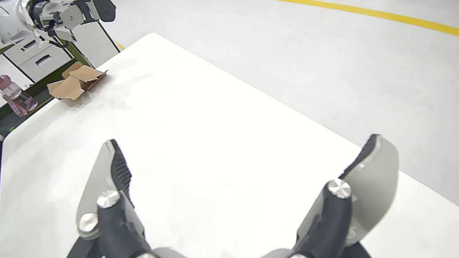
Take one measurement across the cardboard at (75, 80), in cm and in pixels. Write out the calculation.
Real span ~ 12.9 cm
Edges: (54, 97), (92, 68)
Span in pixels = sqrt((92 - 54)**2 + (97 - 68)**2) = 48 px
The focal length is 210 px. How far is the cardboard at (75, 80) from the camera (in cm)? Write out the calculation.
Distance = focal length * real span / span in pixels = 210 * 12.9 / 48 = 56.4 cm
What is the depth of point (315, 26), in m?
1.599
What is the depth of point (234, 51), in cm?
163.5
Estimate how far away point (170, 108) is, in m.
0.464
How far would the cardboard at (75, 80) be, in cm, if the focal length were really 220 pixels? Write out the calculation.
Distance = focal length * real span / span in pixels = 220 * 12.9 / 48 = 59.1 cm
